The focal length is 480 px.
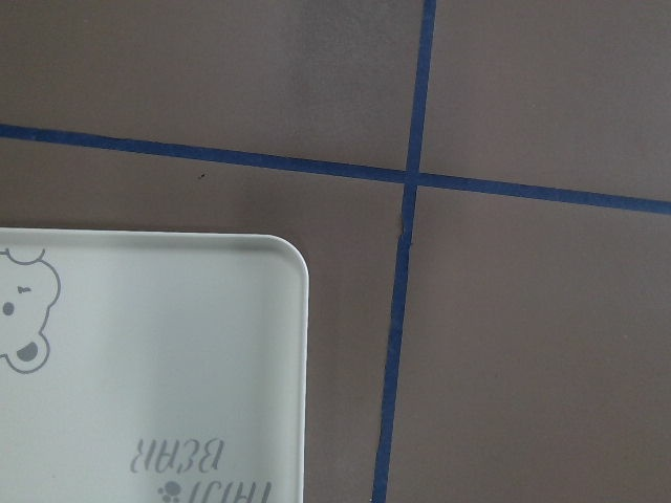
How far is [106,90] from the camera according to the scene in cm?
36.7

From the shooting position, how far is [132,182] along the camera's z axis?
363 millimetres

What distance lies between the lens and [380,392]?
0.358 meters

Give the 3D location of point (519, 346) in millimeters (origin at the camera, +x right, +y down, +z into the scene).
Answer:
(138, 73, 365)

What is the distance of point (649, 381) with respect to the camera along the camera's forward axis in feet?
1.206

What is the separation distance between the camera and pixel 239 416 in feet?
1.155

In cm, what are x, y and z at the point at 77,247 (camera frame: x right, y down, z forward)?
(-19.1, -0.2, 35.6)

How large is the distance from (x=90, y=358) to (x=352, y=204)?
0.223 metres

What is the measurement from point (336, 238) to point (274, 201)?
2.14 inches

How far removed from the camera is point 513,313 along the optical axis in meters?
0.367

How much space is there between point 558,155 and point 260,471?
327 mm

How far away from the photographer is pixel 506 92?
379 mm

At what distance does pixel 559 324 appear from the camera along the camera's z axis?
0.368 meters

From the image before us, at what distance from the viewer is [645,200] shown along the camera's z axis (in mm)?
377

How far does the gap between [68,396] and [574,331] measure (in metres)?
0.377

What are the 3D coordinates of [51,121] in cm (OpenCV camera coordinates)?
(-21.4, -9.7, 36.4)

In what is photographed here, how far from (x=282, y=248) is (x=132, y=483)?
199 millimetres

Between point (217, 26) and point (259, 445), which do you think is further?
point (217, 26)

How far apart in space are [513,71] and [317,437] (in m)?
0.318
